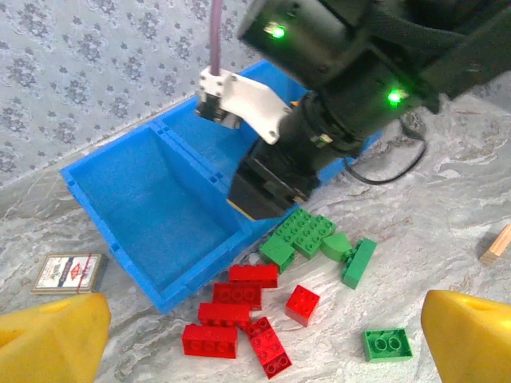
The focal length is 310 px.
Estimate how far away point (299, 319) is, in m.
0.386
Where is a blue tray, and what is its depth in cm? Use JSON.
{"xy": [152, 189], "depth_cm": 54.7}
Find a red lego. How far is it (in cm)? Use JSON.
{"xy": [203, 341], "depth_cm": 36.6}
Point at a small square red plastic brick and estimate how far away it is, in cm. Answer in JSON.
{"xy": [302, 303], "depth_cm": 37.6}
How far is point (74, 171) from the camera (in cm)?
44.2
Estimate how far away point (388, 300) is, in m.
0.409
